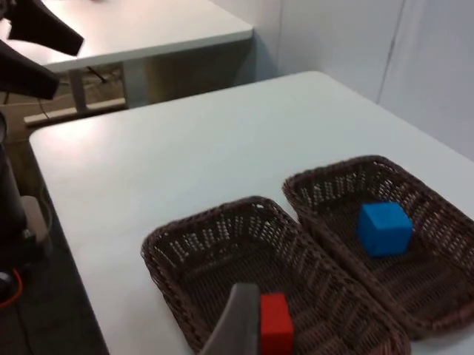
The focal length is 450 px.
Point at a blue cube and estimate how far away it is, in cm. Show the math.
Pixel: (384, 231)
Endpoints: (357, 231), (411, 227)
Apparent size = sqrt((411 - 357)**2 + (231 - 227)**2) = 54 px
Real size ~ 7.3 cm
Depth = focal length * real size / apparent size = 450 * 7.3 / 54 = 60.8 cm
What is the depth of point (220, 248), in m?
0.608
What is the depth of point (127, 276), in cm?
58.3
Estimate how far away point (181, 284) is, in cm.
56.3
